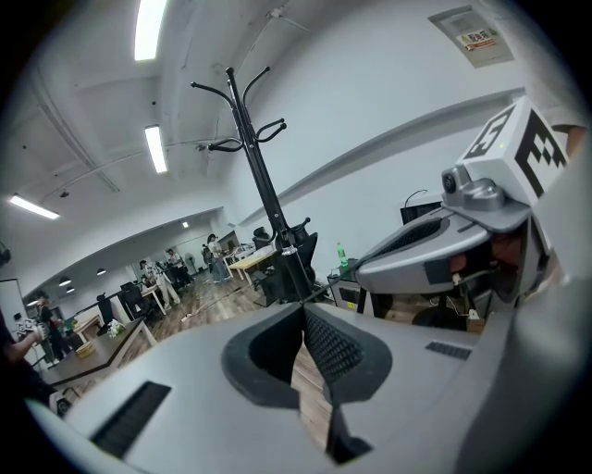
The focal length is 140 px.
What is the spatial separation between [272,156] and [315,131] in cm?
76.2

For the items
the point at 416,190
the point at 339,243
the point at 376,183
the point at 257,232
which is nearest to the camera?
the point at 416,190

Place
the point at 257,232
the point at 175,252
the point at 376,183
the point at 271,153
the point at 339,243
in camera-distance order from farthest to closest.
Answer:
the point at 175,252 → the point at 257,232 → the point at 271,153 → the point at 339,243 → the point at 376,183

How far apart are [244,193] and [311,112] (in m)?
2.026

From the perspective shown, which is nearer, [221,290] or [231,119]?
[231,119]

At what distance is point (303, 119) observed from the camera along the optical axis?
1.188 m

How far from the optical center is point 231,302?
2.396 metres

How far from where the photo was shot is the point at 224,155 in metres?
2.725

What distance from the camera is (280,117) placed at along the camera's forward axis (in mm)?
1363

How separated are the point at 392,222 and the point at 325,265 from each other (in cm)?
103.7

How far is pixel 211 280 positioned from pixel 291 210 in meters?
4.109

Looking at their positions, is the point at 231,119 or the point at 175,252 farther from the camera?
the point at 175,252

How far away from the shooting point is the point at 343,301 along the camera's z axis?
116.0 centimetres

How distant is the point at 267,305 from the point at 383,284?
6.982 ft

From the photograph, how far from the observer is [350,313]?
86mm

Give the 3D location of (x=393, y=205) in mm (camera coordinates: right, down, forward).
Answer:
(553, -178, 710)

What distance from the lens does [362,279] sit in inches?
4.15

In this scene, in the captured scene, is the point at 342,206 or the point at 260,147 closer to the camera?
the point at 342,206

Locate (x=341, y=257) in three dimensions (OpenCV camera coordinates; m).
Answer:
(0.409, 0.207, 1.270)

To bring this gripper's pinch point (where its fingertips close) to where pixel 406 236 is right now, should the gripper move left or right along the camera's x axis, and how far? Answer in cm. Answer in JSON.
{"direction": "right", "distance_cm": 8.6}

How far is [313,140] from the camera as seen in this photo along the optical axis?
4.005 ft

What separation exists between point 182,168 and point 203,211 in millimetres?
1212

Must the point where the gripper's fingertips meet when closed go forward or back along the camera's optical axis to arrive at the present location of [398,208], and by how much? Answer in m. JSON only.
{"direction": "forward", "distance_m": 0.586}

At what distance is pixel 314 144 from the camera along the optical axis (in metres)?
1.228

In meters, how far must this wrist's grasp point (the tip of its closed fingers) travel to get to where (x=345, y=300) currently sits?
1.218

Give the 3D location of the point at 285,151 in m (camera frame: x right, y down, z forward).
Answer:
(-0.153, -1.013, 1.524)

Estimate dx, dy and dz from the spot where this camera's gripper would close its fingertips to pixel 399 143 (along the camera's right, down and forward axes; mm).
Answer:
(743, -738, 685)
